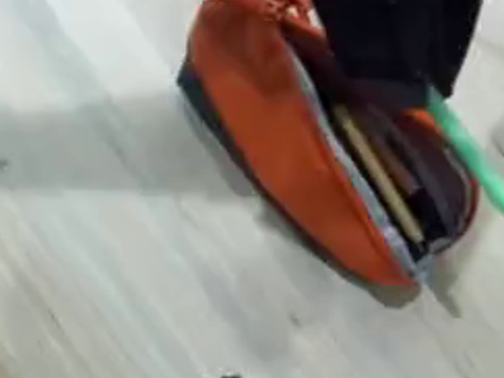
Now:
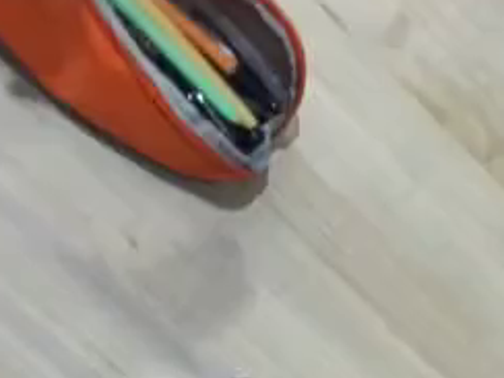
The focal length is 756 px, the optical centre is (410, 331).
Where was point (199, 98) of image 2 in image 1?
[385, 207]
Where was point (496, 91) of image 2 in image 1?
out of view
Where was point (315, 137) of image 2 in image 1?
[470, 259]
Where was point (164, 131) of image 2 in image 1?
[352, 228]
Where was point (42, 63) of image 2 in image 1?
[259, 155]
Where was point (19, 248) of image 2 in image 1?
[202, 309]
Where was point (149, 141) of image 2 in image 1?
[332, 239]
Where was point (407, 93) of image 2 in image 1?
out of view
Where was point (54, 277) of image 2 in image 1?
[225, 339]
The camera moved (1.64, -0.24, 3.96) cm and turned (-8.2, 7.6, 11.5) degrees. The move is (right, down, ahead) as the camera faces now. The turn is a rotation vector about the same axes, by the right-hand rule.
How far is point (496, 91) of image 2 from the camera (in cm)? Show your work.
In image 1: out of view, so can't triangulate
Depth by eye ≈ 56.6 cm
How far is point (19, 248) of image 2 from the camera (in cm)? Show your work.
In image 1: (202, 309)
Lens distortion: small
Corrected for the turn = (202, 309) rotated by (8.2, -7.6, -11.5) degrees = (76, 252)
Parallax in x = 76 - 19 = 57 px
Pixels from centre = 76 - 410 = -334 px
Depth = (focal length * move right - pixels from centre * move ahead) / parallax = (756 * 1.64 - (-334) * 3.96) / 57 = (1239.84 - (-1322.64)) / 57 = 2562.48 / 57 = 45.0 cm
